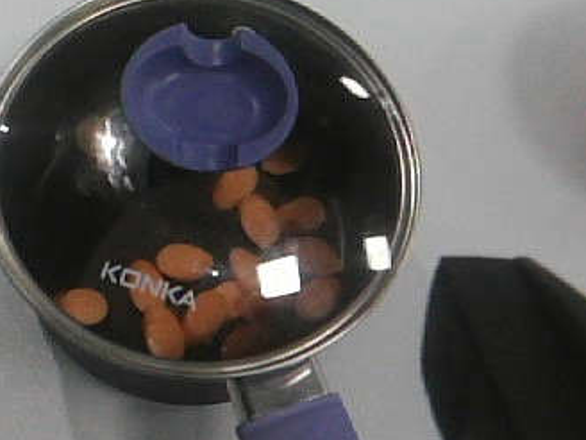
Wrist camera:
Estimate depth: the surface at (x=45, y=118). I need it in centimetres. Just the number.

35.3

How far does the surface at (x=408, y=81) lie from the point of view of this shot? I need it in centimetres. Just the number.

47.8

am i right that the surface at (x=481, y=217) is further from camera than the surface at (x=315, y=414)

Yes

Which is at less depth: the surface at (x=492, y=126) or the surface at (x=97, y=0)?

surface at (x=97, y=0)

